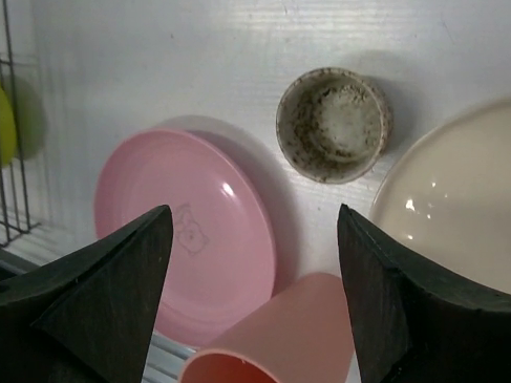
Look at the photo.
the salmon-pink cup lateral position vs fingertips: 0.011 m right
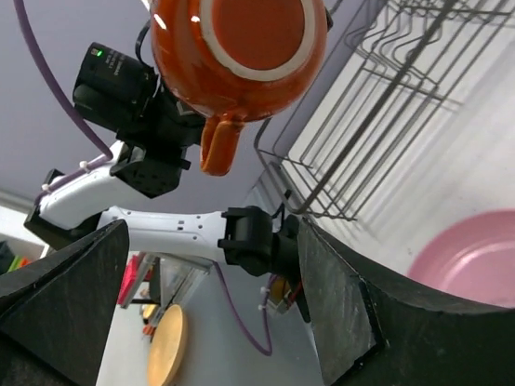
the dish rack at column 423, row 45 lateral position vs fingertips: 0.216 m right
